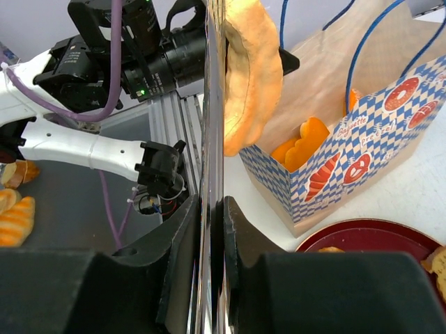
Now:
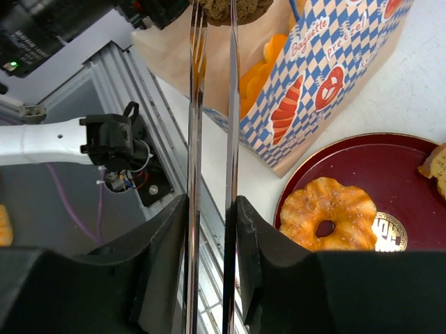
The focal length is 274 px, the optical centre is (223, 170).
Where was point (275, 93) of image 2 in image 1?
[319, 160]
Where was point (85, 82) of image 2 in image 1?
[142, 114]
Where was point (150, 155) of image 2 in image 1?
[183, 188]
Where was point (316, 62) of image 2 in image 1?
[351, 146]
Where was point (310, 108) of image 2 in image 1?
[339, 180]
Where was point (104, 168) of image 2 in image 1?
[138, 189]
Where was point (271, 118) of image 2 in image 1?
[310, 178]
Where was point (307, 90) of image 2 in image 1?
[341, 165]
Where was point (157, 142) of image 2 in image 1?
[190, 180]
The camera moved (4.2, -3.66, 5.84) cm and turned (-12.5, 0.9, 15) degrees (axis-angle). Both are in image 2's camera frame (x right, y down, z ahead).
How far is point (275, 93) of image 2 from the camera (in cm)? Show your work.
Same point in image 1: (319, 160)
Lens distortion: small
With the camera's turn undone = (319, 160) rotated by (12.5, -0.9, -15) degrees = (304, 74)
Shift in x = 304 - 275 = 29 px
Pixels from centre = 304 - 223 = 81 px
Depth = (focal length × move right - pixels from centre × move ahead) / shift = (274 × 4.2 - 81 × 5.84) / 29 = (1150.8 - 473.04) / 29 = 677.76 / 29 = 23.4 cm
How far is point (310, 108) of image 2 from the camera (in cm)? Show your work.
Same point in image 1: (339, 180)
Lens distortion: small
With the camera's turn undone = (339, 180) rotated by (12.5, -0.9, -15) degrees = (328, 90)
Shift in x = 328 - 310 = 18 px
Pixels from centre = 328 - 223 = 105 px
Depth = (focal length × move right - pixels from centre × move ahead) / shift = (274 × 4.2 - 105 × 5.84) / 18 = (1150.8 - 613.2) / 18 = 537.6 / 18 = 29.9 cm
